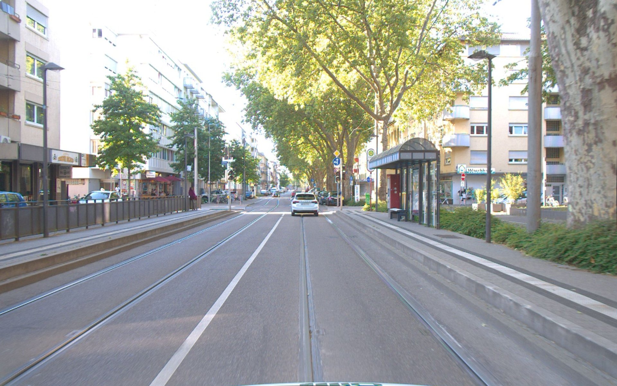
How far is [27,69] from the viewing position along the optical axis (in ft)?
99.5

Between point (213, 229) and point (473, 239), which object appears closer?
point (473, 239)

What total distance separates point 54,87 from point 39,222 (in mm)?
22982

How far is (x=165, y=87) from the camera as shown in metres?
61.6

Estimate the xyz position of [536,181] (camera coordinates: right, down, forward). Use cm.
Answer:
(495, -17, 1151)

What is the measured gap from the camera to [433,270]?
362 inches

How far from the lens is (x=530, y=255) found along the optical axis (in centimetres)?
970

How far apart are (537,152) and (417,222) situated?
9.33 m

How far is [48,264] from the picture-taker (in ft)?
31.5

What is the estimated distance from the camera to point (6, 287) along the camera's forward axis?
784 centimetres

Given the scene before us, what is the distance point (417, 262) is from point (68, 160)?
2754 centimetres

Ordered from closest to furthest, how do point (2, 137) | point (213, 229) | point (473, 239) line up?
point (473, 239) < point (213, 229) < point (2, 137)

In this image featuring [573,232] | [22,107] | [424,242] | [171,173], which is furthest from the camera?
[171,173]

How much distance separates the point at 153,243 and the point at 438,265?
9.19 m

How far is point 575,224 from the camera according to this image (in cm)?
914

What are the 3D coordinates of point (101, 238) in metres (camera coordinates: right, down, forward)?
(-5.43, 1.18, 13.26)

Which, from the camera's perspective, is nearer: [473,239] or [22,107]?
[473,239]

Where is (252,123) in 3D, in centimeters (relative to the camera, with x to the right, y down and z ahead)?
(-755, -778, 6409)

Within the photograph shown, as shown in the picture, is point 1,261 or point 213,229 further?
point 213,229

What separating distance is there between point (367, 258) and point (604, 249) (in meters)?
5.33

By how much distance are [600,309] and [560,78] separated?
15.9 feet

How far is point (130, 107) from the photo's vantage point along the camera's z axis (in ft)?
115

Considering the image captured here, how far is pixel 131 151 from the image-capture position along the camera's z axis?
35.5 metres
